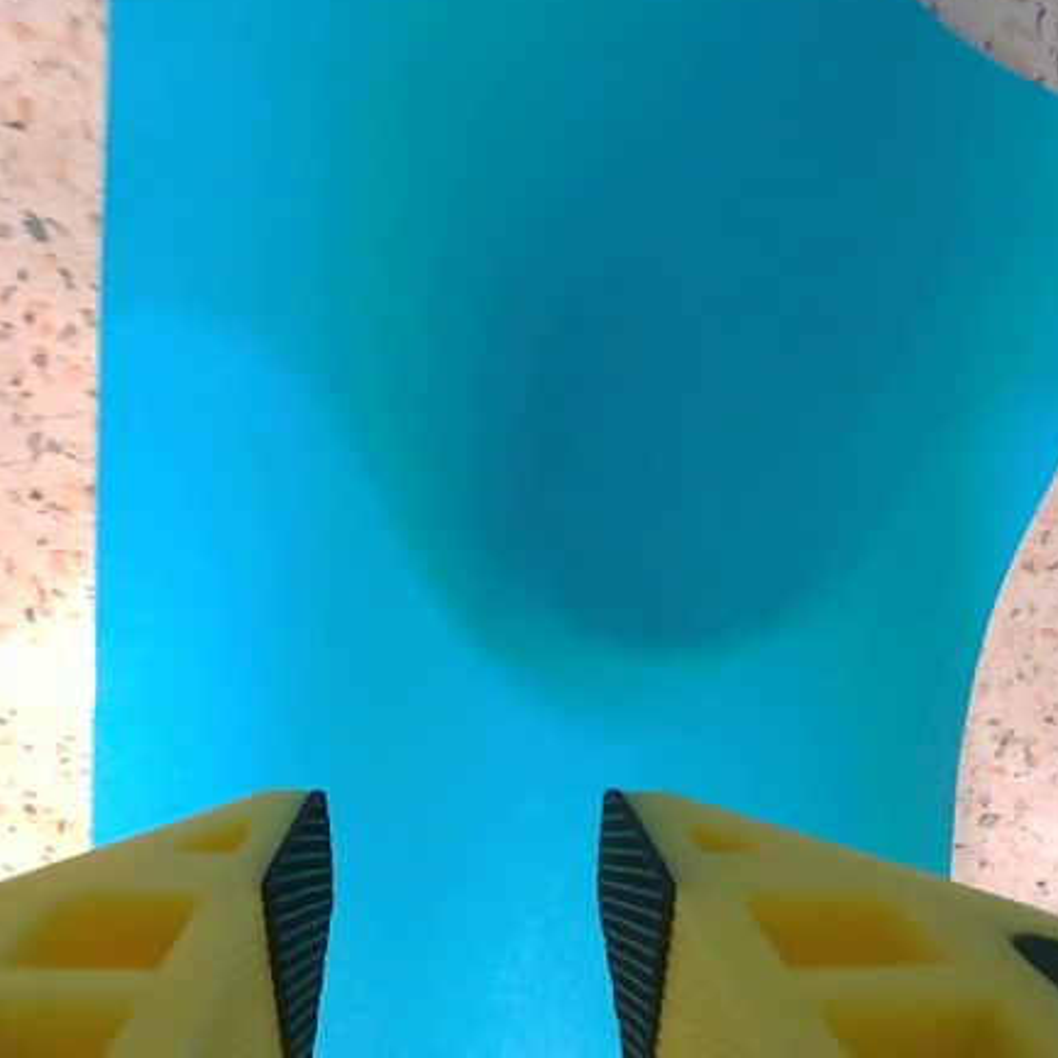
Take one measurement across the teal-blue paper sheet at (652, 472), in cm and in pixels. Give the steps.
Real size: about 15.9 cm
Edges: (101, 467), (1049, 476)
Size in pixels = sqrt((1049 - 101)^2 + (476 - 467)^2) = 948 px
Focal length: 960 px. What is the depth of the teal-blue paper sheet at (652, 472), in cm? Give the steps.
Depth = focal length * real size / size in pixels = 960 * 15.9 / 948 = 16.1 cm
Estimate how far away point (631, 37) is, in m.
0.143
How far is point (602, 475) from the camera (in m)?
0.160
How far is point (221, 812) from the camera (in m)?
0.083
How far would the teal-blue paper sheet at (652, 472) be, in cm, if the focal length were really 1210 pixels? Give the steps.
Depth = focal length * real size / size in pixels = 1210 * 15.9 / 948 = 20.3 cm
